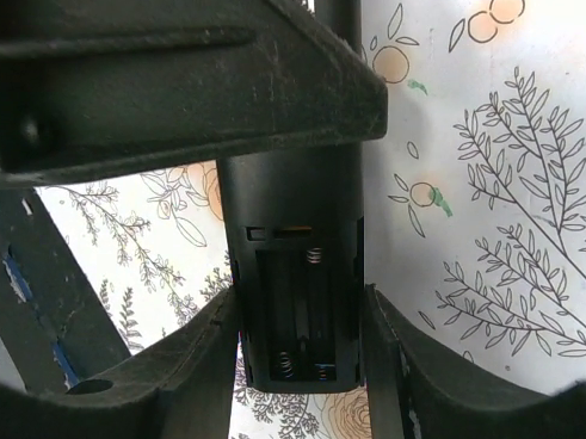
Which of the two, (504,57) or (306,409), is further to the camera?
(306,409)

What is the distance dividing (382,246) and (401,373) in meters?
0.084

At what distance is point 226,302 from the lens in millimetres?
132

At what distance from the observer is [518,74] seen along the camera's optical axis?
132 millimetres

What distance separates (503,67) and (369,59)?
0.139 ft

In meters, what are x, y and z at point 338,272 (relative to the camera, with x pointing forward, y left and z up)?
(0.133, -0.013, -0.015)

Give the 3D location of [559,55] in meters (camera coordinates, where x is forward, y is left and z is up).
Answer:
(0.126, -0.072, 0.044)

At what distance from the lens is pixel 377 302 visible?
131mm

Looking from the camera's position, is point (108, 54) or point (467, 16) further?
point (467, 16)

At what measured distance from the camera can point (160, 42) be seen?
0.091 meters

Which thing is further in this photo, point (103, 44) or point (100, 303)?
point (100, 303)

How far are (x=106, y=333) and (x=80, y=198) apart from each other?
0.251 ft

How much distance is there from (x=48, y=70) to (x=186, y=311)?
149 millimetres

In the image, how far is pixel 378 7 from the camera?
152mm

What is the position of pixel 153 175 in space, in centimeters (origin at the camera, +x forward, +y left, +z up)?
(22.1, 6.5, 2.0)

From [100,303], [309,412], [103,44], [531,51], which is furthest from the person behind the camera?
[100,303]

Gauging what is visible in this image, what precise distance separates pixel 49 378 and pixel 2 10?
0.923 feet

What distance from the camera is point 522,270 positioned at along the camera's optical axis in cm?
13.8

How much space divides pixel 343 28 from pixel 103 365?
0.787ft

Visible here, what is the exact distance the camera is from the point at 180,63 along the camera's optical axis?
0.095 metres

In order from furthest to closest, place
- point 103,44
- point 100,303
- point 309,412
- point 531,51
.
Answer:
1. point 100,303
2. point 309,412
3. point 531,51
4. point 103,44

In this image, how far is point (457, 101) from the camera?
5.59 inches

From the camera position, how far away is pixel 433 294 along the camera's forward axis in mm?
154
